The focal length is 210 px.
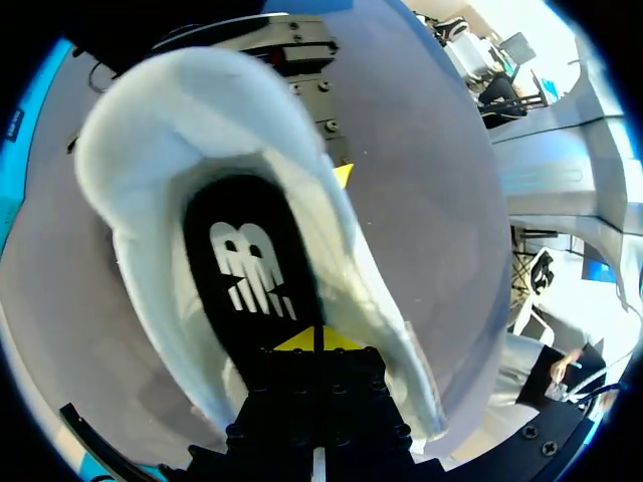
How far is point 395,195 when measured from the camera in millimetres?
166

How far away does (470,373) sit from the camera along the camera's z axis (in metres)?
0.24

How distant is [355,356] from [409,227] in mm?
126

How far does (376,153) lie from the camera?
158mm

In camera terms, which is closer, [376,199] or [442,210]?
[376,199]

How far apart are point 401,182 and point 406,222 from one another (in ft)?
0.11

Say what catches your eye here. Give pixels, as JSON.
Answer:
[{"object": "insole", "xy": [255, 270]}]

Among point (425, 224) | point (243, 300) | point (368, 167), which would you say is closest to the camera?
point (243, 300)

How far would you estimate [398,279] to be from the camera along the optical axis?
6.75 inches

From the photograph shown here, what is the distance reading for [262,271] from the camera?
0.344 ft

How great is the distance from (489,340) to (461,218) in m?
0.24

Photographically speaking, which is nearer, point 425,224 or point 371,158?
point 371,158

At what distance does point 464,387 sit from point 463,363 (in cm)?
8.2

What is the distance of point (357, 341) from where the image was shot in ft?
0.31

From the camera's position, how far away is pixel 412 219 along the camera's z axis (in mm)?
172

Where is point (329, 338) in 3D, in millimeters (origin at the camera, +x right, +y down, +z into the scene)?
(4, 46, 98)

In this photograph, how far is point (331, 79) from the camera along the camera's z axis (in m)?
0.14

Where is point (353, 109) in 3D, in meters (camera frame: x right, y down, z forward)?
(0.028, -0.113, 0.150)
